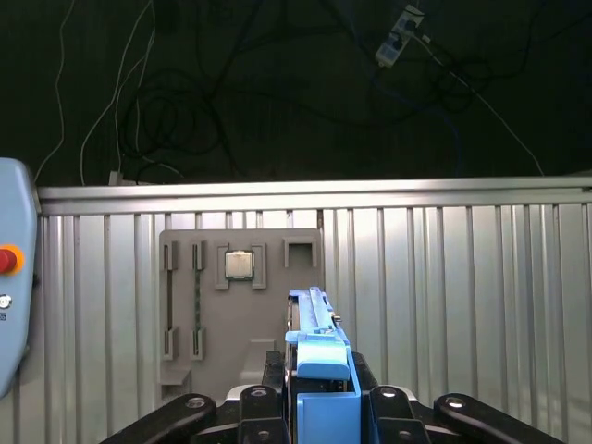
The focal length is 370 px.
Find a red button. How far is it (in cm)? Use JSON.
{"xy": [9, 259], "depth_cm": 42.3}
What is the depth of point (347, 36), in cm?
132.9
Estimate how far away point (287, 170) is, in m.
1.320
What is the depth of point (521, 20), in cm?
135.7
